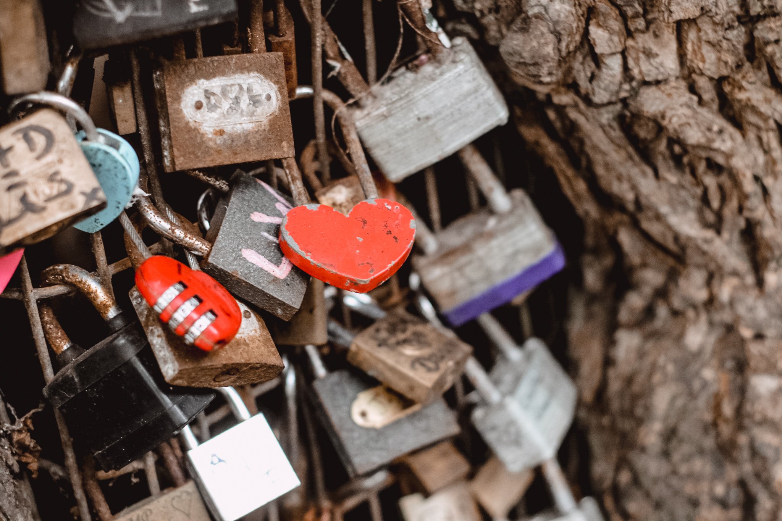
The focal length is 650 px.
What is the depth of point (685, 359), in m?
0.31
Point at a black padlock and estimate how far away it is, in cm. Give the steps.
Position in the image: (114, 383)
Edge pixels: (53, 265), (149, 450)
Span in pixels = sqrt((149 - 53)**2 + (450 - 265)**2) = 208 px
Actual span ~ 6.8 cm
Distance from the camera = focal length * actual span / span in pixels = 650 * 6.8 / 208 = 21.2 cm
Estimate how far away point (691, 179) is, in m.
0.28
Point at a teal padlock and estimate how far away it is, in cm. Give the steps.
Position in the image: (109, 175)
Edge pixels: (105, 226), (112, 132)
Span in pixels = sqrt((112 - 105)**2 + (226 - 132)**2) = 94 px
Actual span ~ 2.9 cm
Distance from the camera = focal length * actual span / span in pixels = 650 * 2.9 / 94 = 20.1 cm
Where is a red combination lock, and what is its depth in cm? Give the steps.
Position in the image: (189, 302)
Edge pixels: (141, 265), (233, 337)
Span in pixels = sqrt((233 - 141)**2 + (337 - 265)**2) = 117 px
Actual span ~ 3.5 cm
Distance from the camera = focal length * actual span / span in pixels = 650 * 3.5 / 117 = 19.4 cm
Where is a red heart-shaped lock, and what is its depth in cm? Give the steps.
Position in the image: (349, 241)
Edge pixels: (280, 243), (411, 241)
Span in pixels = sqrt((411 - 280)**2 + (243 - 241)**2) = 131 px
Actual span ~ 4.4 cm
Distance from the camera = focal length * actual span / span in pixels = 650 * 4.4 / 131 = 21.8 cm
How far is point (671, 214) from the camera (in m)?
0.29
